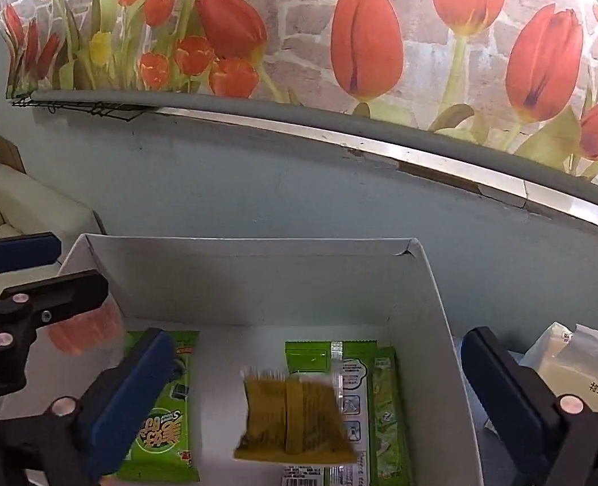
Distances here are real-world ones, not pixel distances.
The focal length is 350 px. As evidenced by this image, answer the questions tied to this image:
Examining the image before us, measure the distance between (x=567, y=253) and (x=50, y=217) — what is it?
0.936m

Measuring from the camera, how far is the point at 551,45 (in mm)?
176

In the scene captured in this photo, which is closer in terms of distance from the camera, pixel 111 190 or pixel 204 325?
pixel 204 325

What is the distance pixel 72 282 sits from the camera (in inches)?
4.99

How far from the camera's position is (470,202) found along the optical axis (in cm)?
32.7

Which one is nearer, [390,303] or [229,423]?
[229,423]

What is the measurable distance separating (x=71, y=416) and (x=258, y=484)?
220 mm

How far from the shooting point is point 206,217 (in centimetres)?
51.8

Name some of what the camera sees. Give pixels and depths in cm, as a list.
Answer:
- white box (457, 385): 17.5 cm
- blue table (491, 459): 22.8 cm
- yellow packet (295, 422): 19.3 cm

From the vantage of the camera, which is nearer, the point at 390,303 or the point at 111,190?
the point at 390,303

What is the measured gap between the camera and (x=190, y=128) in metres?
0.429

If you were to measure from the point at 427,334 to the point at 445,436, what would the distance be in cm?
7.6

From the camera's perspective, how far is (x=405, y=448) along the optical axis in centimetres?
23.1

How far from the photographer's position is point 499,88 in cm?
21.6

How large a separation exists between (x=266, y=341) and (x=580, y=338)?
264 millimetres

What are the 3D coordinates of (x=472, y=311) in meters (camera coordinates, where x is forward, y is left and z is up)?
(0.407, -0.222, -0.091)

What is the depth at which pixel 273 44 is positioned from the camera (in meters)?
0.269

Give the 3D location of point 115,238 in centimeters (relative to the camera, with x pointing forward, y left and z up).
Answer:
(26.2, 15.2, 0.3)
